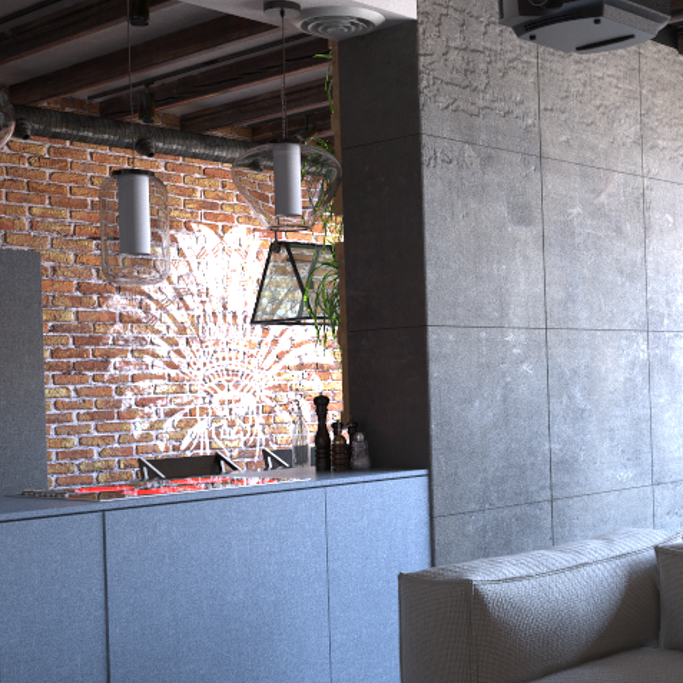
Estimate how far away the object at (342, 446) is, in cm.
451.5
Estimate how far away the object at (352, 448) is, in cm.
459.5
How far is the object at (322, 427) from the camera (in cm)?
456.7
